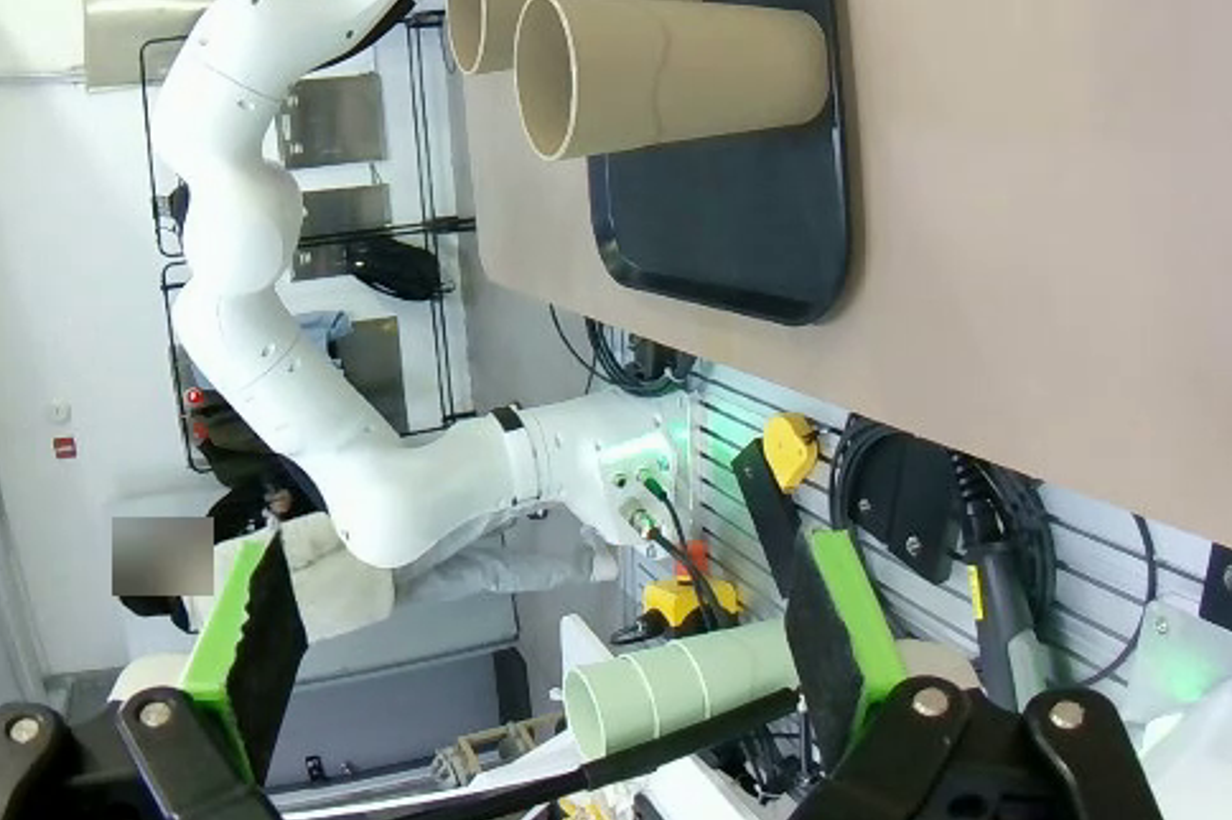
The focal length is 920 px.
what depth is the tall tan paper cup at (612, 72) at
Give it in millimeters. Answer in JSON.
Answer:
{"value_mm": 424}
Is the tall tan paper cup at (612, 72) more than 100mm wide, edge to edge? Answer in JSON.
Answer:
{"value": false}
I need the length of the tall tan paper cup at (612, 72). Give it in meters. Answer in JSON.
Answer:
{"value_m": 0.169}
